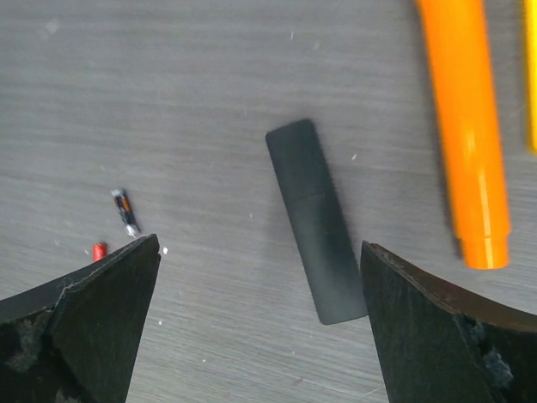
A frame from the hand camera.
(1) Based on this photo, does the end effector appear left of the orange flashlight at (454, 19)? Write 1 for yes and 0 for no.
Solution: 1
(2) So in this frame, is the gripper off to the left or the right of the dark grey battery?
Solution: Left.
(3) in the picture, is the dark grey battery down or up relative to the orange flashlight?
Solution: Down.
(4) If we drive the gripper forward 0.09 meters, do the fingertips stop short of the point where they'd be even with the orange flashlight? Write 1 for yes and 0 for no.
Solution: 1
